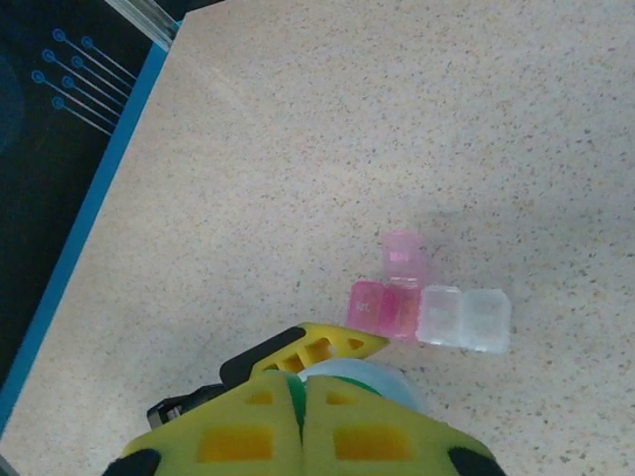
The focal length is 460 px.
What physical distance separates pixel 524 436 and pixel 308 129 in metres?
0.339

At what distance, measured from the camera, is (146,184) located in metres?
0.616

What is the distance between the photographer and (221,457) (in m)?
0.072

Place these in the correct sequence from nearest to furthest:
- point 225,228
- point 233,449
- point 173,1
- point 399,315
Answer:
point 233,449 < point 399,315 < point 225,228 < point 173,1

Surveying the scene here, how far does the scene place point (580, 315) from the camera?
0.295m

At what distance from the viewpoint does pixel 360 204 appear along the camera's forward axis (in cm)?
41.5

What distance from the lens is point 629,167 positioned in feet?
1.018

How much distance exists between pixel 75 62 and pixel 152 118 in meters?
0.158

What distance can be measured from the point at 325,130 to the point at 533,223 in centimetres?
22.6

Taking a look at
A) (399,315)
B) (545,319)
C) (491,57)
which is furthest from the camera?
(491,57)

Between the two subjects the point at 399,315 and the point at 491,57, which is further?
the point at 491,57

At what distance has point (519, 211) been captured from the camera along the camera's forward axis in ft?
1.110

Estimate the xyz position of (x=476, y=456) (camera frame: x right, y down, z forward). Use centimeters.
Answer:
(2.1, 2.9, 6.2)

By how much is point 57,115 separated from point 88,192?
125 millimetres

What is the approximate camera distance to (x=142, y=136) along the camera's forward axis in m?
0.671

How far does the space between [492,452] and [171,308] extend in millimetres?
345

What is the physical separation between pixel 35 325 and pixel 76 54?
0.418 meters

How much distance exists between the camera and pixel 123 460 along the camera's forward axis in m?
0.060

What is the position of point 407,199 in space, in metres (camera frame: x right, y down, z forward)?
(0.076, -0.033, 0.392)

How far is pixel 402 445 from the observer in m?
0.069

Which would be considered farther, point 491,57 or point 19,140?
point 19,140

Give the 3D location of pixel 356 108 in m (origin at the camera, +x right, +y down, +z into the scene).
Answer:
(0.038, -0.131, 0.460)

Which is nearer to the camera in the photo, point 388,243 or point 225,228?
point 388,243
